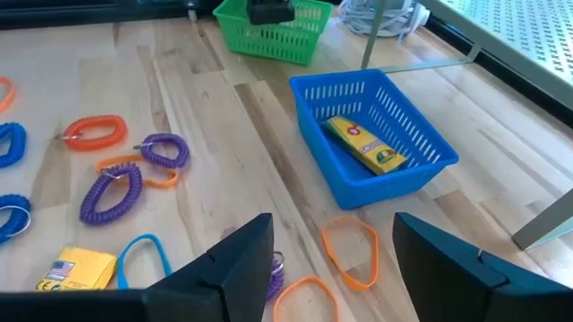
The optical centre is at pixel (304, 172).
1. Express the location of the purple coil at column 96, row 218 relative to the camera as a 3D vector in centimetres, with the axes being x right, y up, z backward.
(-17.4, -3.9, -24.8)
